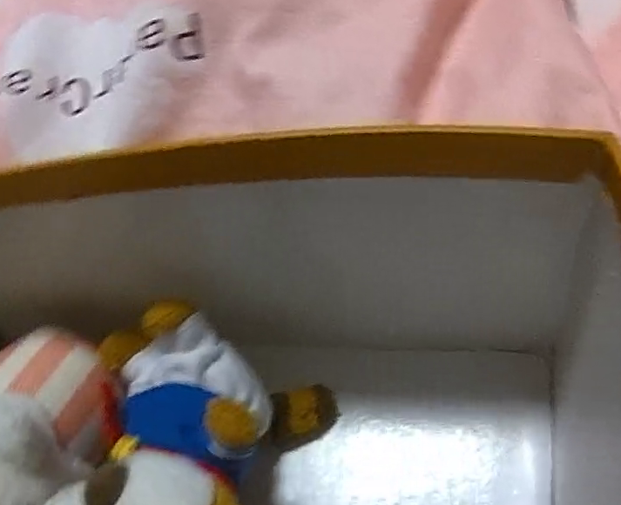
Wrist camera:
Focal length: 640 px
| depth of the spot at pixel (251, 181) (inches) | 6.8 |
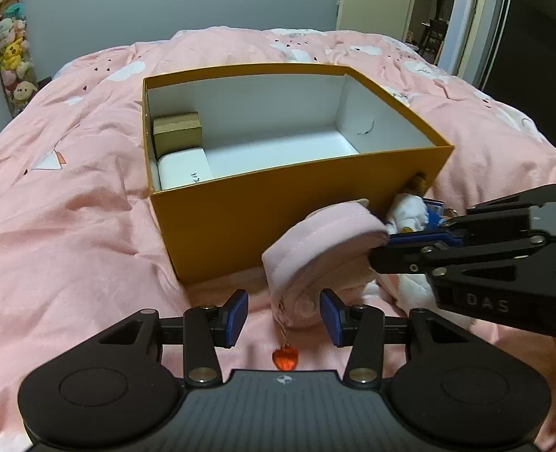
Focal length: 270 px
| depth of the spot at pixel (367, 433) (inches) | 1.6 |
